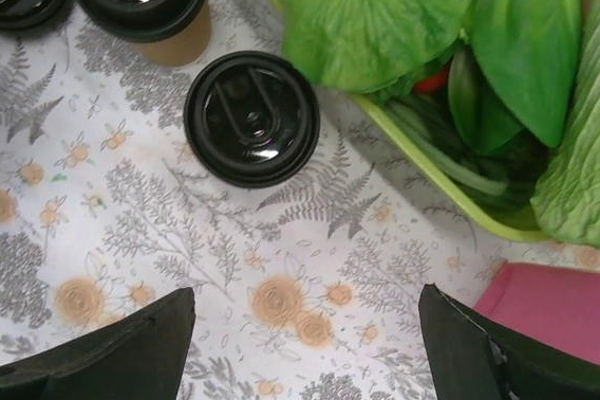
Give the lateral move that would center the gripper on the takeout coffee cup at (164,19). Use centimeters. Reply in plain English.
It's 9.4 centimeters to the left.
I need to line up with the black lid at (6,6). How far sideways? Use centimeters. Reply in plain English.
Something like 23.9 centimeters to the left.
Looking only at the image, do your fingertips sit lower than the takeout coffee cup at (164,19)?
Yes.
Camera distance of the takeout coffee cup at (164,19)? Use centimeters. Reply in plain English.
It's about 26.5 centimeters away.
